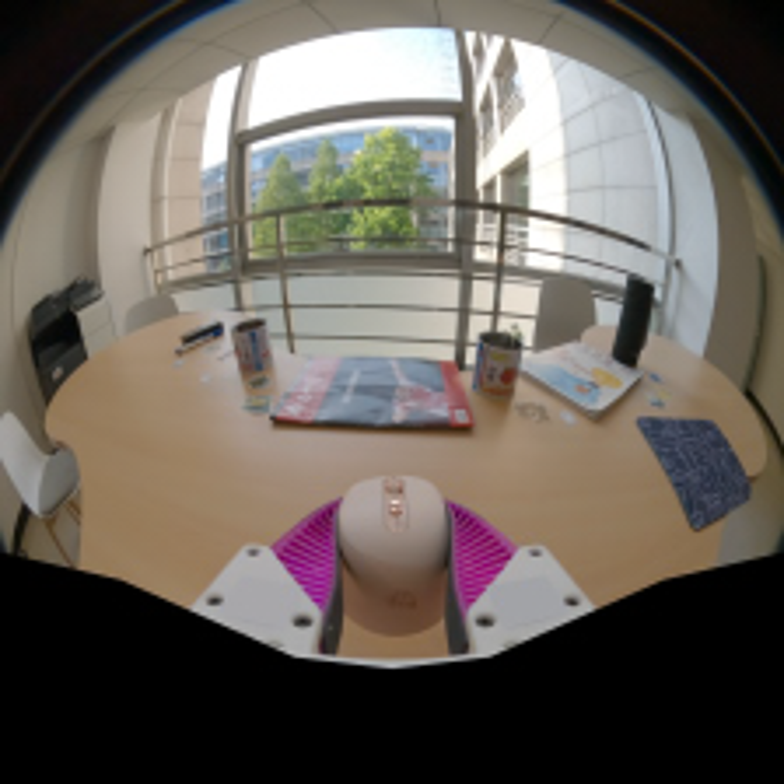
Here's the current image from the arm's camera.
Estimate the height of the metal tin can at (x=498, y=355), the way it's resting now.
79 mm

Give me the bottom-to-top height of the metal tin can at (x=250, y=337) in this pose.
79 mm

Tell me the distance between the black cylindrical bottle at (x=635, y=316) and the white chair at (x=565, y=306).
782 mm

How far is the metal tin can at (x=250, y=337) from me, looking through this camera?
505 mm

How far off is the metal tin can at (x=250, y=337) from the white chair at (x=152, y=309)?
1281 mm

